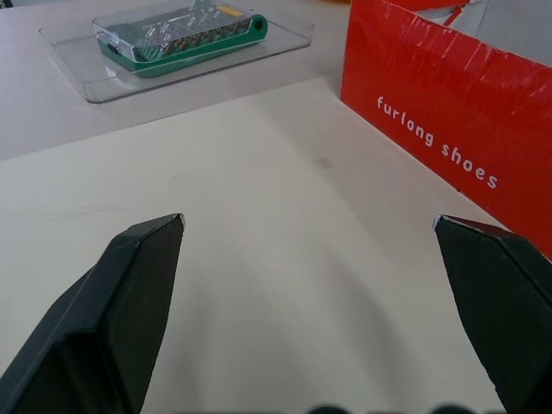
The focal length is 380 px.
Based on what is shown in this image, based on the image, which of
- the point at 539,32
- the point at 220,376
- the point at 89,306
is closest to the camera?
the point at 89,306

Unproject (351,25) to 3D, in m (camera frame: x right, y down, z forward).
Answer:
(0.054, -0.130, 0.266)

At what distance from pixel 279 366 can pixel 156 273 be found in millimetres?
88

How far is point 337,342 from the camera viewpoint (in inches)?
6.13

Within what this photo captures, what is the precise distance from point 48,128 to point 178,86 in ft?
0.36

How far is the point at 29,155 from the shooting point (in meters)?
0.26

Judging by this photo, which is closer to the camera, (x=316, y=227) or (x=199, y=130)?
(x=316, y=227)

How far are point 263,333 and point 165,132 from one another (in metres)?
0.18

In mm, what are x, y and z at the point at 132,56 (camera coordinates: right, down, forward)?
(-125, -132, 326)

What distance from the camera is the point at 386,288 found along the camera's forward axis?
6.89 inches

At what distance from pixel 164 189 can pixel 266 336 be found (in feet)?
0.38

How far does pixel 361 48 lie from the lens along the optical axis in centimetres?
26.4

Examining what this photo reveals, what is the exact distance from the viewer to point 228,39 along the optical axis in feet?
1.20

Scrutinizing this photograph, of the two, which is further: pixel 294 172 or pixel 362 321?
pixel 294 172

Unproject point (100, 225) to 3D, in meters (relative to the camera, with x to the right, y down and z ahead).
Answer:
(-0.097, 0.010, 0.207)

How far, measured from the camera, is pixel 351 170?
0.796ft

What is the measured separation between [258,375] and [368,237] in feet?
0.30

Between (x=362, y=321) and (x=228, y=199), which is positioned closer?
(x=362, y=321)

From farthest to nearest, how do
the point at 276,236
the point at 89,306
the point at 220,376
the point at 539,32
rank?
the point at 539,32, the point at 276,236, the point at 220,376, the point at 89,306

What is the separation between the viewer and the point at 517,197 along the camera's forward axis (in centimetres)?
19.4

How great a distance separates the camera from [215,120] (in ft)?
0.94

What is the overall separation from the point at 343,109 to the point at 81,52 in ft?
0.90

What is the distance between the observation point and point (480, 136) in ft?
0.66
